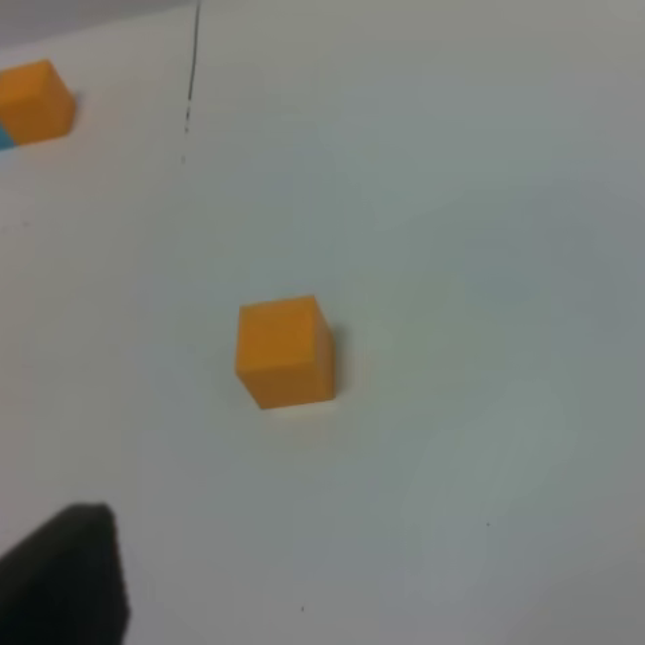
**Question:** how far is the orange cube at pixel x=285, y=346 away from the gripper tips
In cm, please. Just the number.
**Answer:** 23.3

